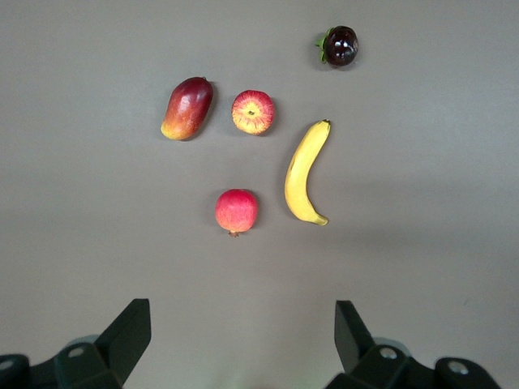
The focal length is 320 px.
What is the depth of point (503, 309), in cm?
61.0
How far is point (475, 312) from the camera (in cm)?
61.5
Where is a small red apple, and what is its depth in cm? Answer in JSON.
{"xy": [253, 112], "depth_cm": 51.7}
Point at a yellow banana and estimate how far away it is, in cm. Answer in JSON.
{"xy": [306, 172], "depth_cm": 55.7}
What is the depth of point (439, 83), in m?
0.545
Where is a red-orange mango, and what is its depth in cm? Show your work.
Pixel: (187, 108)
Edges: (177, 139), (198, 77)
Apparent size = √((198 - 177)² + (139 - 77)²) = 65 px
Physical size ≈ 11.3 cm
Depth = focal length × physical size / apparent size = 320 × 11.3 / 65 = 55.6 cm
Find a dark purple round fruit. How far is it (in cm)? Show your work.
Pixel: (340, 45)
Edges: (322, 46), (358, 46)
Apparent size = 358 - 322 = 36 px
Physical size ≈ 5.7 cm
Depth = focal length × physical size / apparent size = 320 × 5.7 / 36 = 50.7 cm
